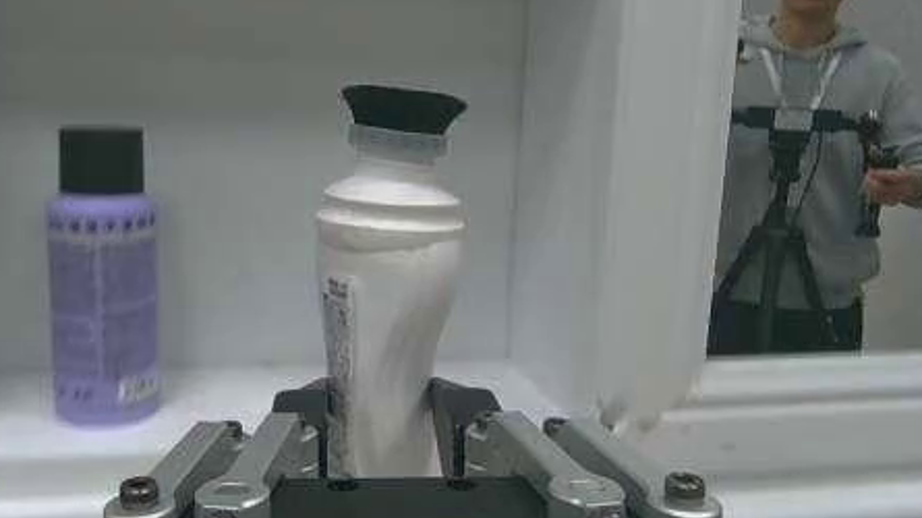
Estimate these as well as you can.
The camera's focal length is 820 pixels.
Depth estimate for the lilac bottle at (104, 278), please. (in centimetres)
32.3
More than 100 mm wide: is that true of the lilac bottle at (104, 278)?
no
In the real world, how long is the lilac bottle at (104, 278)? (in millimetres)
119
